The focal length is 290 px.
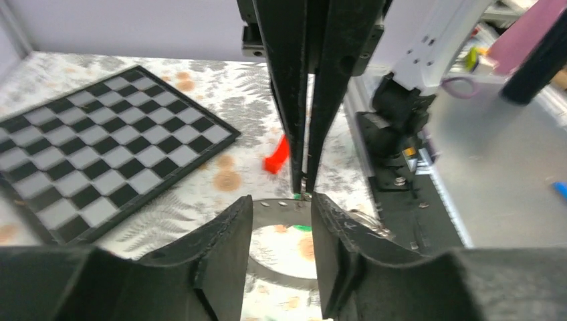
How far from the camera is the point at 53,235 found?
363mm

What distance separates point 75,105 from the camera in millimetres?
524

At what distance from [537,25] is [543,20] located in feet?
0.043

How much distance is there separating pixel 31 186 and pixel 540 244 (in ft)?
2.506

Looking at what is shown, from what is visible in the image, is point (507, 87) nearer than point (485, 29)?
Yes

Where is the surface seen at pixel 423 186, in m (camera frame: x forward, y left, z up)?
(0.494, -0.239, -0.040)

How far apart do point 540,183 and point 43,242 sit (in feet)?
2.613

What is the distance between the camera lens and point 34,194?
0.398 meters

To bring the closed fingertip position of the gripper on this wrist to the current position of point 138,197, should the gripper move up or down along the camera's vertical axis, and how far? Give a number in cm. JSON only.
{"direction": "down", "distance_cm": 3.0}

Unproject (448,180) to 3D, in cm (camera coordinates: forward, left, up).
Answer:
(51.1, -29.2, -3.0)

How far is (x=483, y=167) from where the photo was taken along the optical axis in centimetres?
54.1

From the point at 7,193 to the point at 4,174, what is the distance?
4.1 centimetres

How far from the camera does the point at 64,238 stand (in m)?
0.361

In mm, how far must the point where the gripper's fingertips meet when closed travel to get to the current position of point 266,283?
259

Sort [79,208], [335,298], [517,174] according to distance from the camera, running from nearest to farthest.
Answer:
[335,298] < [79,208] < [517,174]

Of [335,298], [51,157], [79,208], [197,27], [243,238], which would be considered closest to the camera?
[335,298]

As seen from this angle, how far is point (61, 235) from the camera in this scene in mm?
364

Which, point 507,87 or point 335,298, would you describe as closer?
point 335,298

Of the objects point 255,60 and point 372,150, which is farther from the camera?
point 255,60

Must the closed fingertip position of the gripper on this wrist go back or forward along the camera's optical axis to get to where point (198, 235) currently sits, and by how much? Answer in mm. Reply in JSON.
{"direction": "back", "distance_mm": 62}

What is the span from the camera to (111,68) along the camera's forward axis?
64.5 centimetres

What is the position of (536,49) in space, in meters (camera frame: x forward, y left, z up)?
(0.625, -0.552, 0.251)

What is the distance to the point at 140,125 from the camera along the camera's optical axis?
1.660 ft

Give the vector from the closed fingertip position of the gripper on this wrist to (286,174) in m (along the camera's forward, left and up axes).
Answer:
(0.341, -0.005, 0.001)

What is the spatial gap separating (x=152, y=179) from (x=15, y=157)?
0.216 meters

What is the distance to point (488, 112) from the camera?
2.166ft

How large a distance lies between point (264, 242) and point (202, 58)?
0.533m
